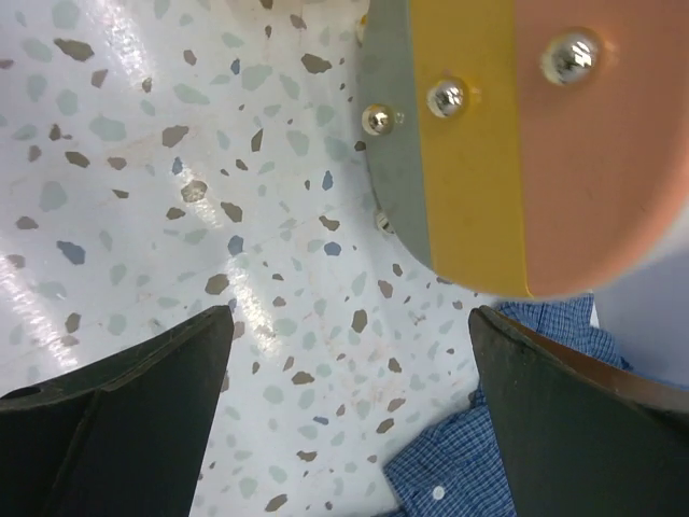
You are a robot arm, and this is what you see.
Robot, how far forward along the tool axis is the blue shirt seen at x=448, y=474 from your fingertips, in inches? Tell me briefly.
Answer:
0.8 inches.
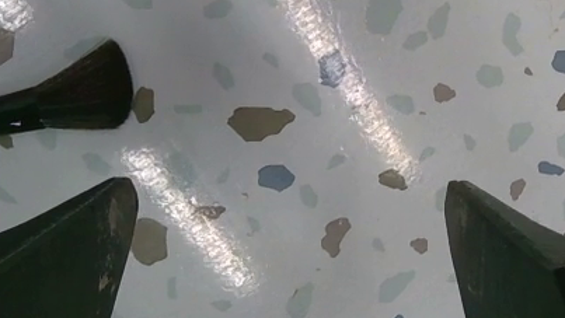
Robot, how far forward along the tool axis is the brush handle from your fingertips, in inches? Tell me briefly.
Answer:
1.7 inches.
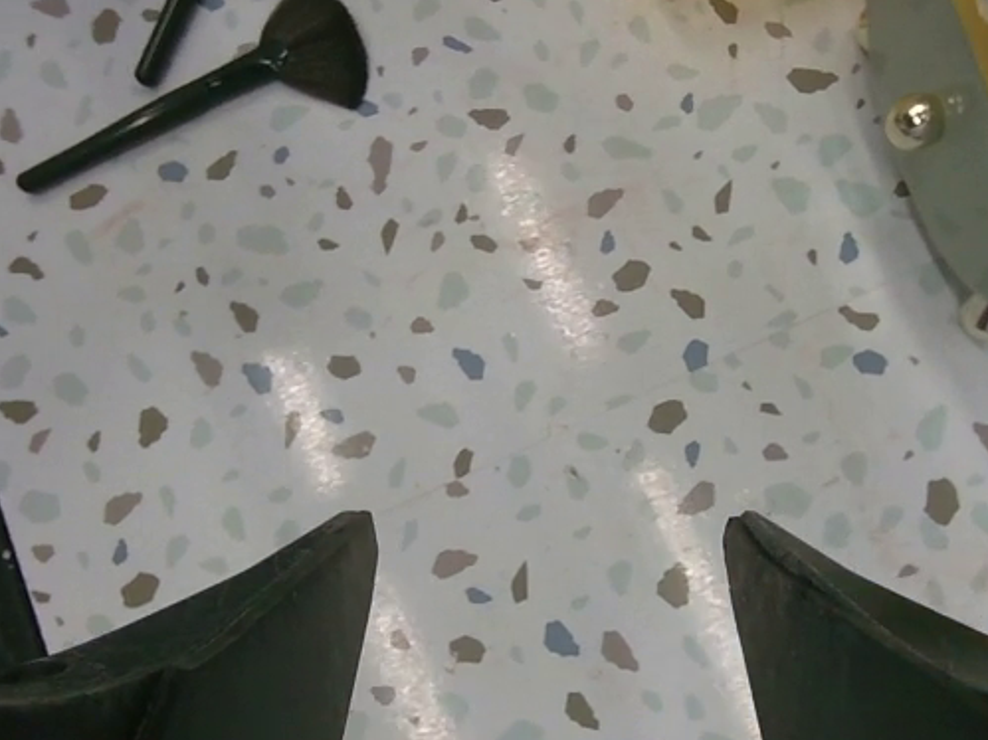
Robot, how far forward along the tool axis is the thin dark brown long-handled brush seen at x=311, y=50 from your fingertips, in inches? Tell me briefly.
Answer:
12.7 inches.
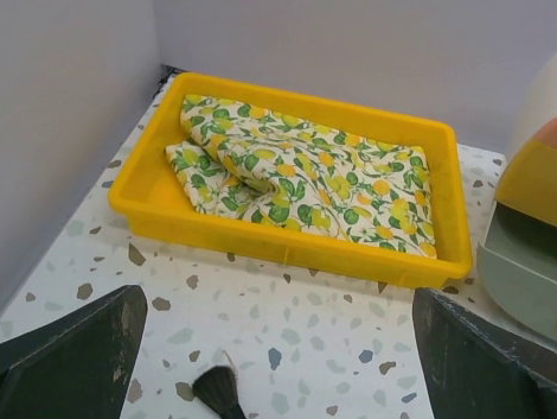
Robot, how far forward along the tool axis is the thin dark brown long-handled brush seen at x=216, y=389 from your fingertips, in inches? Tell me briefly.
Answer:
3.0 inches.
